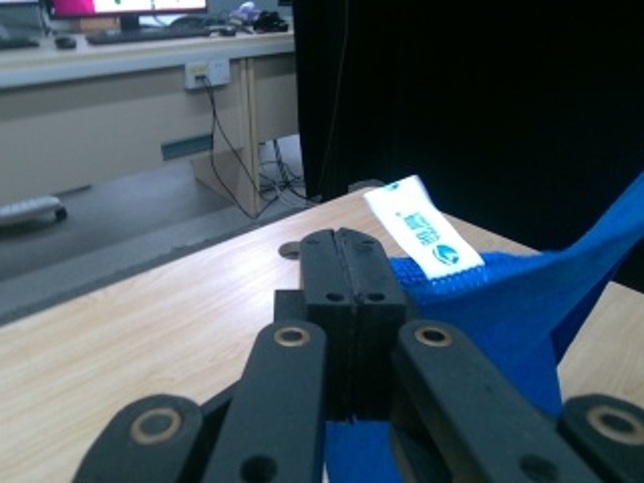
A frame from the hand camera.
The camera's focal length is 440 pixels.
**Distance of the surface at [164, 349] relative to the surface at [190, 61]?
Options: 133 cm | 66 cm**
133 cm

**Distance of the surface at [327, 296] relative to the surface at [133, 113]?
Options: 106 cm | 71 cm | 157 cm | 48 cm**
157 cm

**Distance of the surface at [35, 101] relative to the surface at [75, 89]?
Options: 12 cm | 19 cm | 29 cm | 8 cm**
12 cm

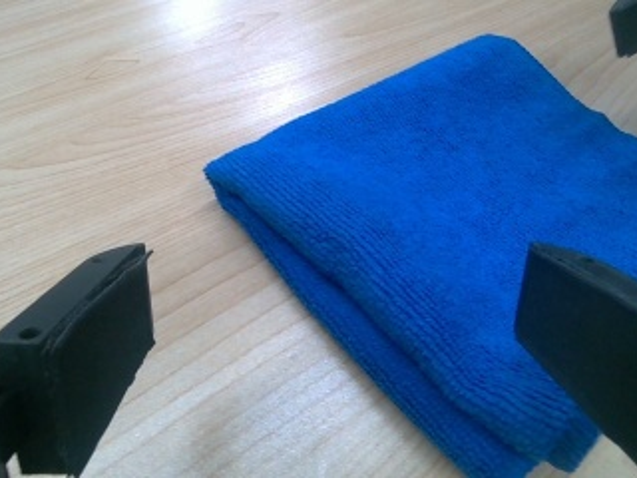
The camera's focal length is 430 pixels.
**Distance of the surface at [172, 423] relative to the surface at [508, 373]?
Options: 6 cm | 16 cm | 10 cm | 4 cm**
10 cm

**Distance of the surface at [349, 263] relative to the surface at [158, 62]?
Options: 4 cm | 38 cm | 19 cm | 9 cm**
19 cm

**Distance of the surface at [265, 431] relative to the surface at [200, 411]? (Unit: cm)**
2 cm

